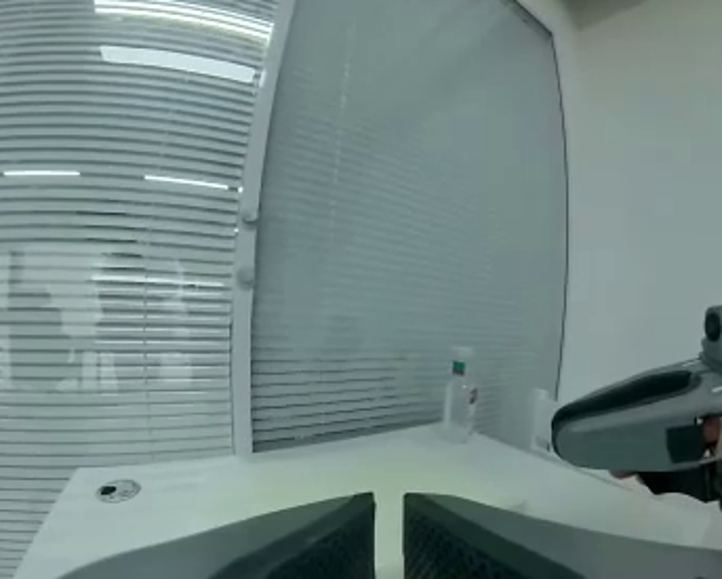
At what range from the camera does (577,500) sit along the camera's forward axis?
35.6 cm

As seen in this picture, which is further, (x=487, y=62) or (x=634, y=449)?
(x=487, y=62)

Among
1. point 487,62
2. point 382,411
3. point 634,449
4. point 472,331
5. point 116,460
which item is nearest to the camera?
point 634,449

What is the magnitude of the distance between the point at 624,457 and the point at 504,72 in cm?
131.9

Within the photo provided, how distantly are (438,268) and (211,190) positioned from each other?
544 mm

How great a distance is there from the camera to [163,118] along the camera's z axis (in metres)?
0.528

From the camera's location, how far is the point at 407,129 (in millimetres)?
782

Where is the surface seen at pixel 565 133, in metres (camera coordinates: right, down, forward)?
(0.871, -0.720, 1.203)

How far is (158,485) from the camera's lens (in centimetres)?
38.5

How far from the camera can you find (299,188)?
645 mm

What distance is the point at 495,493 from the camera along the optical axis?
39.7 cm

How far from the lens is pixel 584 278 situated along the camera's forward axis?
3.505 feet

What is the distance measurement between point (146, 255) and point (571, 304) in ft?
4.365

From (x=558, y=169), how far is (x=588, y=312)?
59.0cm

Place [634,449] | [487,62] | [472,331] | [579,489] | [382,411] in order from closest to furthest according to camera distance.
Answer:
[634,449] → [579,489] → [382,411] → [472,331] → [487,62]

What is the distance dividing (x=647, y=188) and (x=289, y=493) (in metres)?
1.464

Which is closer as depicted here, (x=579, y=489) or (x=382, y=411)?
(x=579, y=489)

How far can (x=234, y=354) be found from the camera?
54.4 centimetres

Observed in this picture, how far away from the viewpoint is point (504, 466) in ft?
1.604

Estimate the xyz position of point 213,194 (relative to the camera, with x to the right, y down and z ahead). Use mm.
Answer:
(-270, -179, 566)

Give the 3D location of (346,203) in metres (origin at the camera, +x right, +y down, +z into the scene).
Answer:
(-0.033, -0.187, 0.691)

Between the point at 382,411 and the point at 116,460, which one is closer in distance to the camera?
the point at 116,460

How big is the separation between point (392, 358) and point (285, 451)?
1.034 feet
